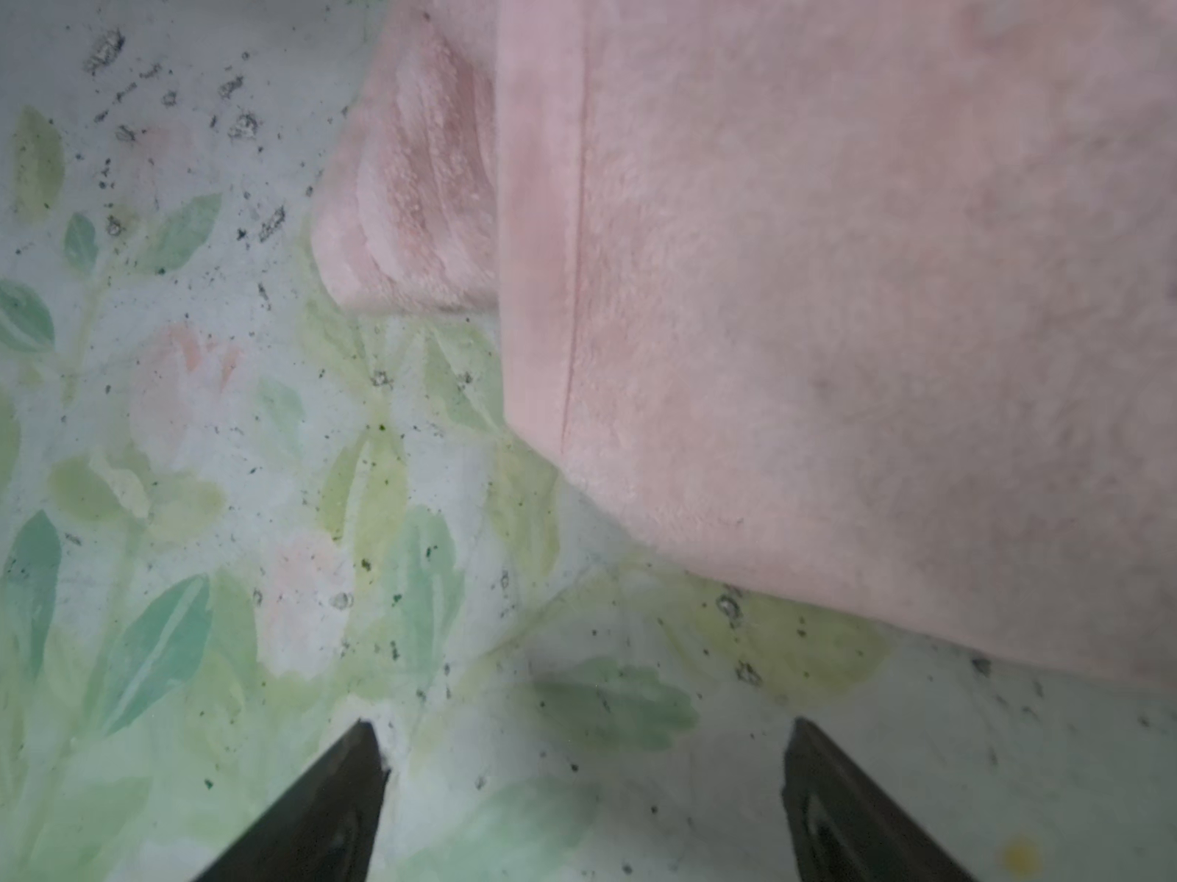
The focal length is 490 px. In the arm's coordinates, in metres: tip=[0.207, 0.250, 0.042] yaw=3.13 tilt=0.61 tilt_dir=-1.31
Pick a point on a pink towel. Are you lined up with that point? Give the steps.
Pink towel: at (883, 262)
Where the gripper would land if lowered straight down: (601, 690)
Offset right in the picture ≈ 0.054 m
Offset up in the picture ≈ 0.080 m
Picture right, in the arm's axes = (cos(yaw), sin(yaw)) = (cos(3.13), sin(3.13)) = (-1.000, 0.012)
Picture up, in the arm's axes = (-sin(yaw), cos(yaw)) = (-0.012, -1.000)
Move = offset right * picture right + offset up * picture up = 0.054 * (-1.000, 0.012) + 0.080 * (-0.012, -1.000) = (-0.055, -0.079) m
Target = tip + move = (0.207, 0.250) + (-0.055, -0.079) = (0.152, 0.171) m
Distance to move = sqrt((-0.055)^2 + (-0.079)^2) = 0.096 m
Lined up (within 0.02 m)? 0.096 >= 0.02, so no
